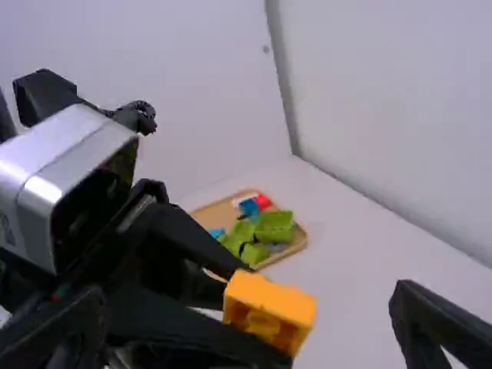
where's the block at pixel 274,311 from the tool tip, lateral vertical and depth
Report lengths in metres.
right by 0.009, down by 0.011, forward by 0.005

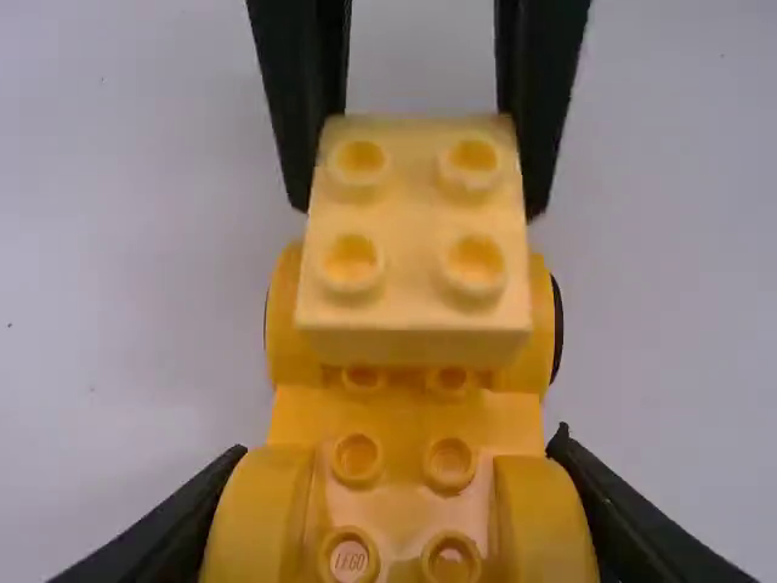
where's the pale yellow block at pixel 414,278 from the tool tip, lateral vertical and depth
Report lengths in metres.
right by 0.002, up by 0.046, back by 0.011

